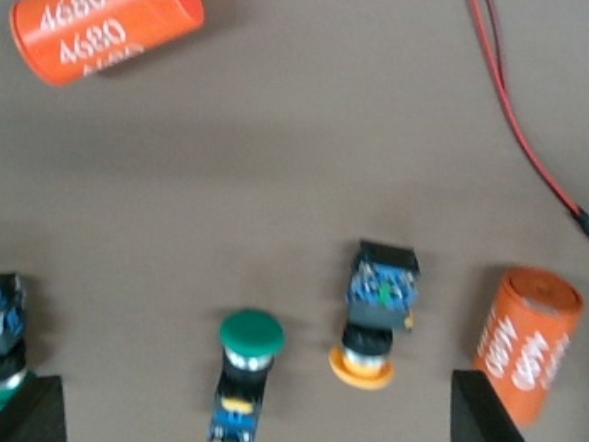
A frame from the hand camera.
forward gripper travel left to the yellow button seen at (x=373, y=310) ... 19.8 cm
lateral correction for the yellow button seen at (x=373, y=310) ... Right
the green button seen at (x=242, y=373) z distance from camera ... 38.3 cm
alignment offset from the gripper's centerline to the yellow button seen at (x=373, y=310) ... Right by 4.9 cm, then down by 5.1 cm
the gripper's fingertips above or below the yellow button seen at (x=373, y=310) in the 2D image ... Below
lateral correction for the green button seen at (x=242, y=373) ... Left
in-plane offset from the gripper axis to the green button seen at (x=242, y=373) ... Left by 2.5 cm, then down by 9.4 cm
